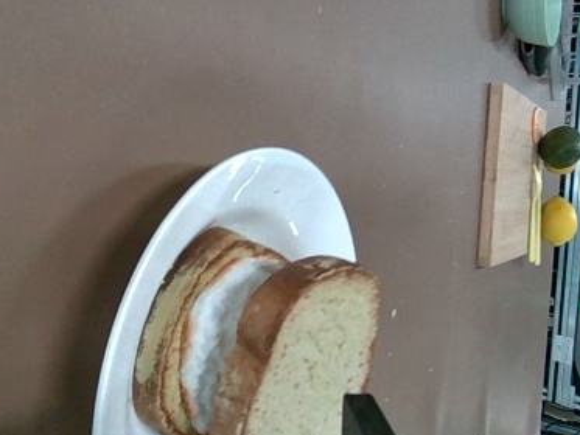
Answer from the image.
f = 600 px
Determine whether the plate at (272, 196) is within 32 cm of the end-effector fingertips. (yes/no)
yes
